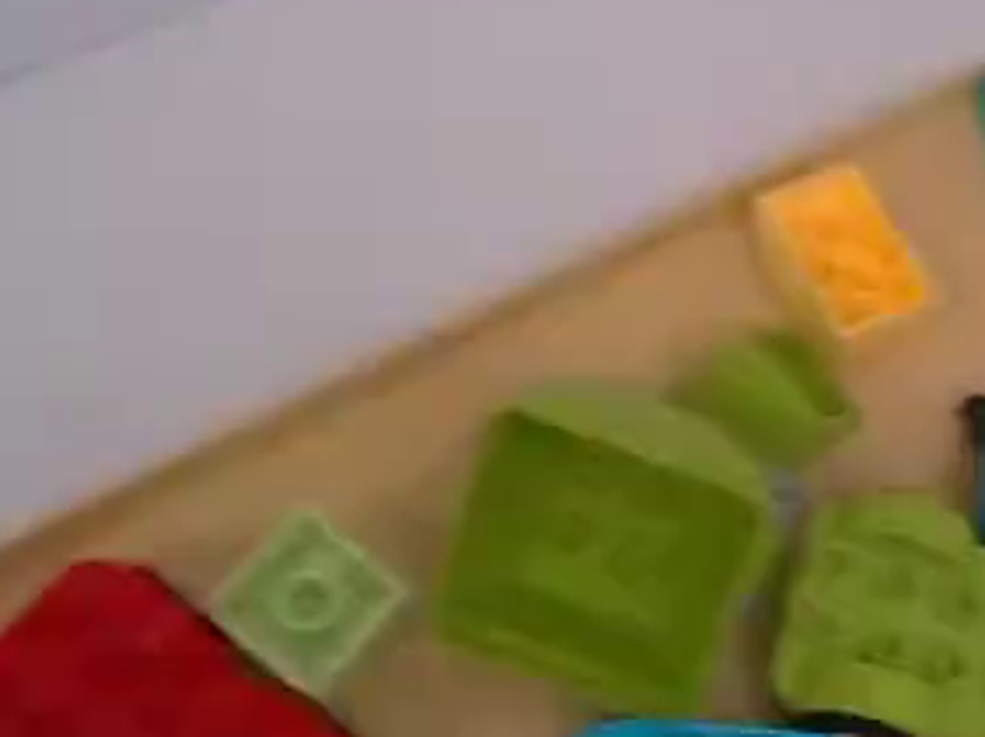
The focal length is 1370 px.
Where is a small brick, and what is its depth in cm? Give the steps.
Position in the image: (847, 253)
Endpoints: (792, 178), (885, 326)
Span in pixels = sqrt((885 - 792)**2 + (326 - 178)**2) = 175 px
Real span ~ 4.9 cm
Distance from the camera = focal length * real span / span in pixels = 1370 * 4.9 / 175 = 38.4 cm
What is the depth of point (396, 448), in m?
0.35
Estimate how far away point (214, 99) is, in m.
0.39
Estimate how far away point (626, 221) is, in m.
0.39
